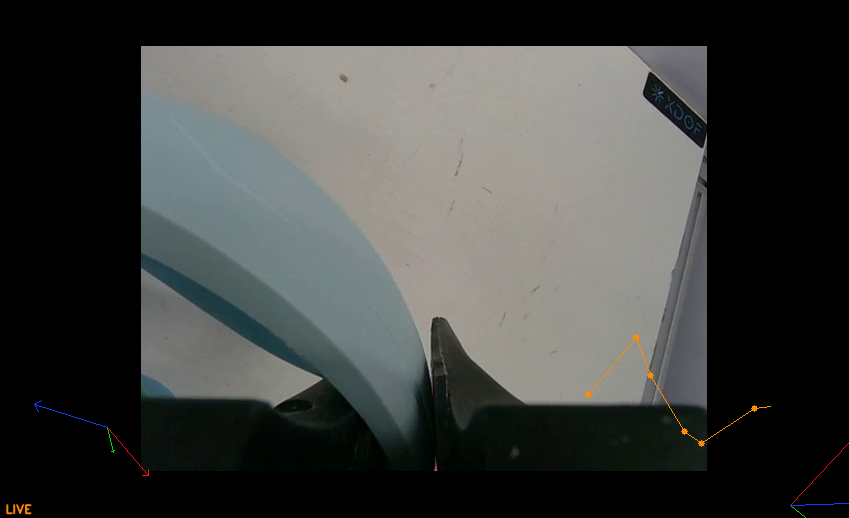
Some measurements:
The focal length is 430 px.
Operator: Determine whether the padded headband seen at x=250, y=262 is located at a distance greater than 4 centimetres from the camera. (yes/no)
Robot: yes
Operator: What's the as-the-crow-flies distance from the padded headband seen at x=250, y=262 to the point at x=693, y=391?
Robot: ~52.2 centimetres
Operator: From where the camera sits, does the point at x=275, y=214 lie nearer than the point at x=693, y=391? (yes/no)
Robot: yes
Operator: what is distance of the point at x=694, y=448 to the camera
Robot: ~3.1 centimetres
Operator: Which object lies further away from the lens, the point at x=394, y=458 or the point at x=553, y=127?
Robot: the point at x=553, y=127
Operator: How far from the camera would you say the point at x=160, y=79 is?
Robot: ~28.1 centimetres
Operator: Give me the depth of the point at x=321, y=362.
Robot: ~6.8 centimetres
